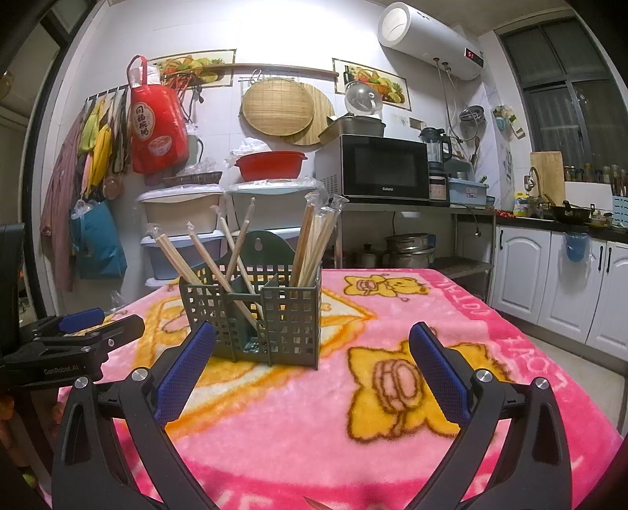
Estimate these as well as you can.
### Now find how far the red bag at 156,125 is from pixel 388,82.
around 1.441 m

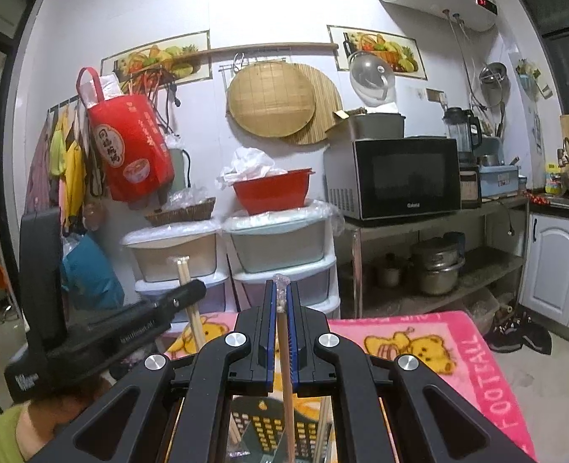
### Now find how far the red bag at 128,147 is from pixel 465,204.
around 1.320 m

